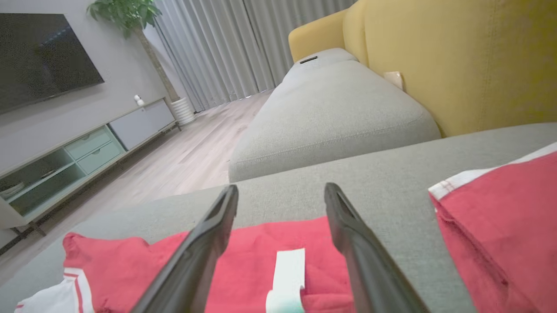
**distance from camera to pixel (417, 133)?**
48 cm

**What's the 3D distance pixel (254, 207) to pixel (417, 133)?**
41 cm

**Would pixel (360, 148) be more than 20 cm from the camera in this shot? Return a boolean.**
true

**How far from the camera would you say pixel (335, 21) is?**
225 cm

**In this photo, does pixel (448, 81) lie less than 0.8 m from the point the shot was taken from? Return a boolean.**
true

